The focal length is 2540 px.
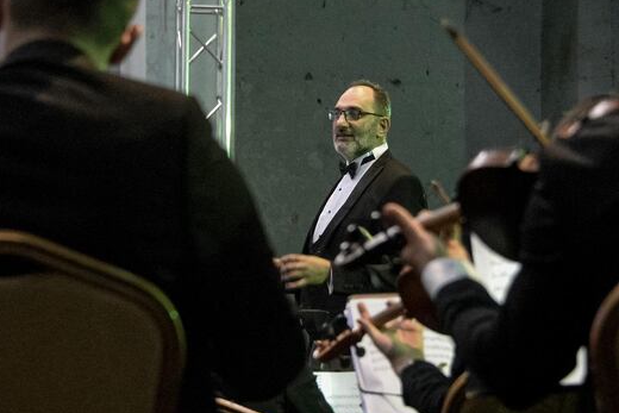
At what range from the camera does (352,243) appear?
3738mm

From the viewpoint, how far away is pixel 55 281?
2.54 meters

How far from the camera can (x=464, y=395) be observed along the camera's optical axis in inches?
136

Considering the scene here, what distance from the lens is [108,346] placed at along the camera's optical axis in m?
2.59

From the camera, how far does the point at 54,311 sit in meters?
2.55

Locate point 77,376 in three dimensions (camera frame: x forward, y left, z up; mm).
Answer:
(2591, 235, -173)

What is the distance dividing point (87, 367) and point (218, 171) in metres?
0.33

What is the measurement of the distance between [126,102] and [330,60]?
1322 cm

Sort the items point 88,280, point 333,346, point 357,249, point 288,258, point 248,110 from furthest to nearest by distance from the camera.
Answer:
1. point 248,110
2. point 288,258
3. point 333,346
4. point 357,249
5. point 88,280

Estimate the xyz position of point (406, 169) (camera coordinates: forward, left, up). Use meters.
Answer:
(9.88, -0.38, 0.14)

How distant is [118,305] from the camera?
101 inches

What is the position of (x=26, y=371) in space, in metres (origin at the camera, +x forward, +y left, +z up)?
(2.57, 0.29, -0.17)

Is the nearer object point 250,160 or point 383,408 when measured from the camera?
point 383,408

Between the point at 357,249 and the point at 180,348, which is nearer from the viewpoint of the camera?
the point at 180,348

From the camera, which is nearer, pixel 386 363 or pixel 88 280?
pixel 88 280

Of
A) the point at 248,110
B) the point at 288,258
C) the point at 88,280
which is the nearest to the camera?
the point at 88,280

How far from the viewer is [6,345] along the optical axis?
2.56 meters

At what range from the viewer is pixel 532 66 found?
16.4 m

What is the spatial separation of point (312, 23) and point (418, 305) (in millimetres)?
12719

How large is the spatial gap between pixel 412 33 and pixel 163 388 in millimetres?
13577

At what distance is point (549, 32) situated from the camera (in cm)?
1616

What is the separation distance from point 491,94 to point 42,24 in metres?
13.4

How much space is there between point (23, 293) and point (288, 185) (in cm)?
1321
